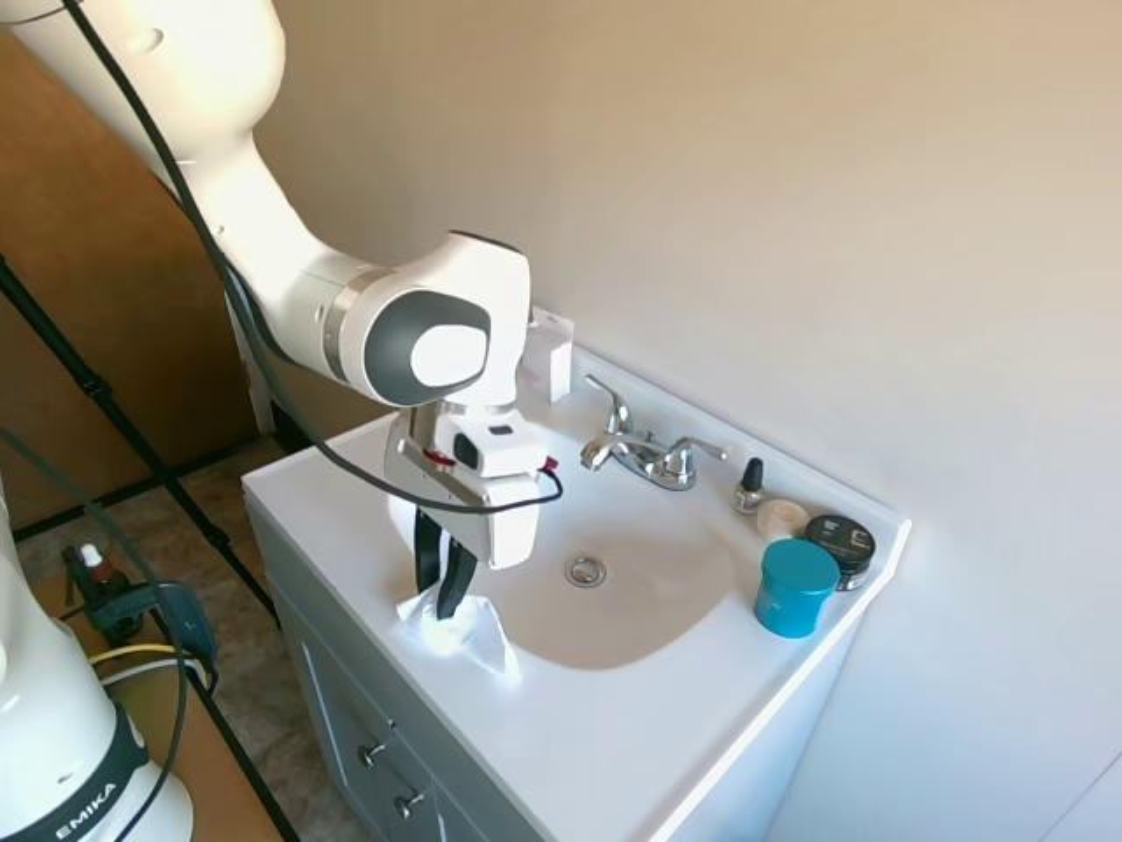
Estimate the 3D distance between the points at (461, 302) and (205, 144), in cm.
19.3
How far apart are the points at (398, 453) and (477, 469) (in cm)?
16.1
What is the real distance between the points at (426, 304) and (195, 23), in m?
0.206
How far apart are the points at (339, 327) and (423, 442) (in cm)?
13.9
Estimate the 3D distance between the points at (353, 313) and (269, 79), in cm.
15.9
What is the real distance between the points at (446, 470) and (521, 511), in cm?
9.1
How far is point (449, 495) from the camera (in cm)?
59.7
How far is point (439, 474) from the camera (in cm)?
61.4
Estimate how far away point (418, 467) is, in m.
0.638
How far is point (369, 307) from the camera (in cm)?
46.3
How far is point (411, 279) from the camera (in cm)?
48.2
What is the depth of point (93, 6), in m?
0.282
